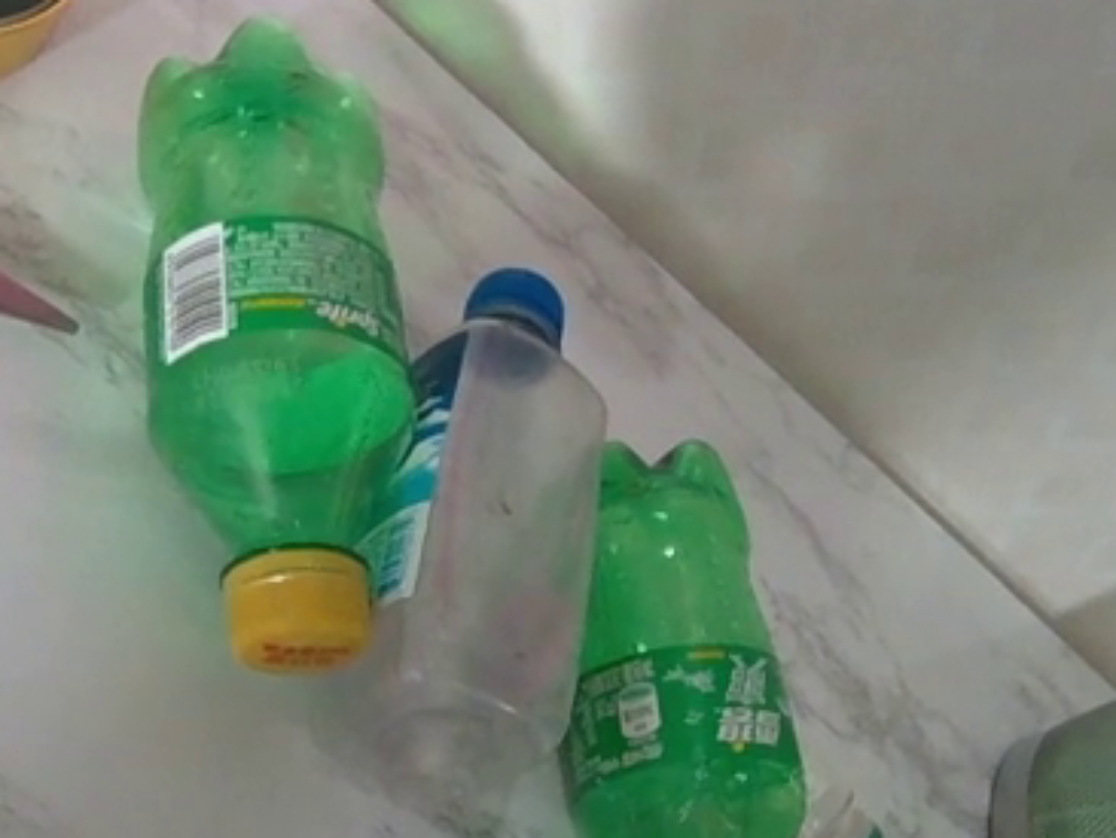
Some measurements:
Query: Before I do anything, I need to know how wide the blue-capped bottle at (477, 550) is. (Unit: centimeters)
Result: 5.5
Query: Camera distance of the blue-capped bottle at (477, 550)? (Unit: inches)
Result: 10.8
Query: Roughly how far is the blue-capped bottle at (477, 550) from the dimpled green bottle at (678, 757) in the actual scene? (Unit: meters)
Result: 0.078
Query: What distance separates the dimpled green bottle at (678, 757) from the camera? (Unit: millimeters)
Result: 303
